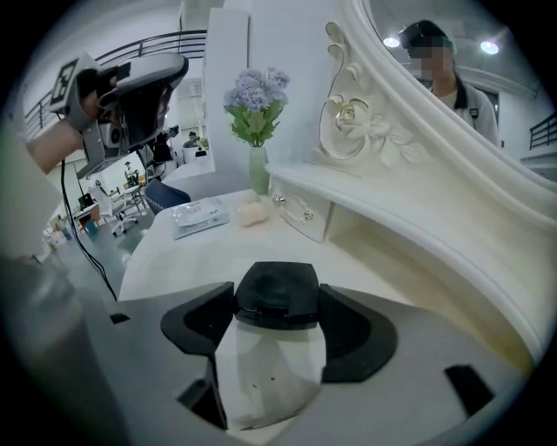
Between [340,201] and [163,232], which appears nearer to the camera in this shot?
[340,201]

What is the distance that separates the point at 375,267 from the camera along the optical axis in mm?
154

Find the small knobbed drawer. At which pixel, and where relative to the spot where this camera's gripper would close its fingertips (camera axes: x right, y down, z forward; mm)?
(305, 214), offset (45, -59, 93)

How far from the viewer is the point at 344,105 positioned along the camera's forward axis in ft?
0.60

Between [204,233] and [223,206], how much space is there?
96mm

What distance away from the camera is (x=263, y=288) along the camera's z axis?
3.90 inches

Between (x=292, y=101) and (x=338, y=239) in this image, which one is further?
(x=292, y=101)

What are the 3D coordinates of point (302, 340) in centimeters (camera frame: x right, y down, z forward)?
(2.0, 11.1, 9.4)

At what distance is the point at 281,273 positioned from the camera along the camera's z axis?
0.354ft

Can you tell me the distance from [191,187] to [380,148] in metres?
0.85

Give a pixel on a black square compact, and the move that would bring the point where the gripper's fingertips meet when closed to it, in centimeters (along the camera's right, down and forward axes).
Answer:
[279, 295], offset (0.7, 0.7, -1.2)

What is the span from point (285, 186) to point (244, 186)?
0.70 m

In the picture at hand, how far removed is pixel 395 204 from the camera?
10.8 centimetres

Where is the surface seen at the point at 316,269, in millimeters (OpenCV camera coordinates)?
(47, 66, 161)

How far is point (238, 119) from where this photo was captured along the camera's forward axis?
9.60 inches

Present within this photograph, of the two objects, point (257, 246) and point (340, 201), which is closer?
point (340, 201)

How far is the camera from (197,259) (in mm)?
170

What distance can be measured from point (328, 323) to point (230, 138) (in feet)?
2.89

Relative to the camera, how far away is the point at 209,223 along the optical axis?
236 mm
